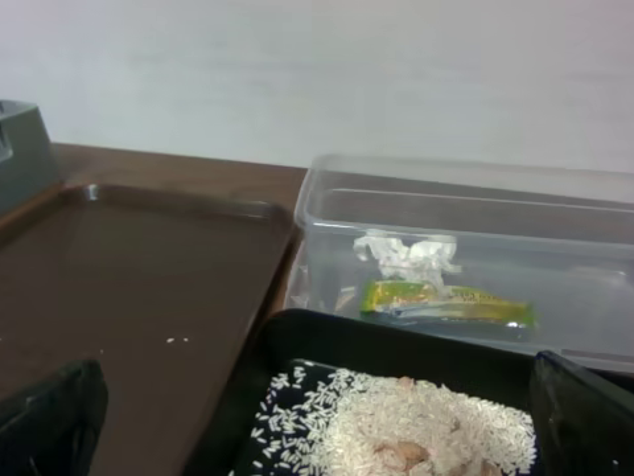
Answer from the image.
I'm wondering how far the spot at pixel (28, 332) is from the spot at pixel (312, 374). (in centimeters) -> 22.3 centimeters
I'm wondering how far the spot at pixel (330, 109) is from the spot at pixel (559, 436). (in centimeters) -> 52.7 centimeters
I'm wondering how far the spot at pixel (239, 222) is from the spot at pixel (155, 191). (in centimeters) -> 12.5 centimeters
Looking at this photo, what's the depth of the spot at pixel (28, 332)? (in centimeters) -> 32.5 centimeters
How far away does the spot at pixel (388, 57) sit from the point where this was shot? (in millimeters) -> 521 millimeters
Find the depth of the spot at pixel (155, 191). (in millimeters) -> 519 millimeters
